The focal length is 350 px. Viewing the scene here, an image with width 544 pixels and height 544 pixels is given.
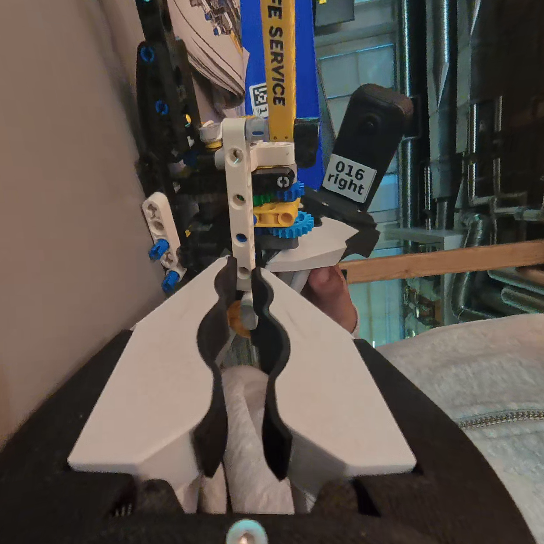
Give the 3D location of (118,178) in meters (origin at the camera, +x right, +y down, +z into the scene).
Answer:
(-0.054, -0.032, 0.123)

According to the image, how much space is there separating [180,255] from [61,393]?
0.085 m

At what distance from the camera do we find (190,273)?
0.163 m

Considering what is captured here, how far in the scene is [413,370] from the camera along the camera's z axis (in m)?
0.293

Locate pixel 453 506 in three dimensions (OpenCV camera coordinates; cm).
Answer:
(3.0, 3.9, 5.7)

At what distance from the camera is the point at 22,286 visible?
74mm

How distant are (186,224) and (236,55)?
7.57 inches

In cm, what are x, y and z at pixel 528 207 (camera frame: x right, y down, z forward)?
(205.6, -49.0, 304.3)

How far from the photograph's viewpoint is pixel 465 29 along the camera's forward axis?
4.447 meters

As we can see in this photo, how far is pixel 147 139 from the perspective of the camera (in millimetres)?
140

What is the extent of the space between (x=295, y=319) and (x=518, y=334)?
265 mm

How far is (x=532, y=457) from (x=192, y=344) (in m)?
0.217

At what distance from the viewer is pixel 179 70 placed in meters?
0.138

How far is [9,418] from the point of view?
0.066 meters

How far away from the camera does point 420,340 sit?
0.326 m

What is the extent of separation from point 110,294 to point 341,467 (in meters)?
0.083

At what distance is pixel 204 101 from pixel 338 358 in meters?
0.249

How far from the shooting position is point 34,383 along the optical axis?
74mm
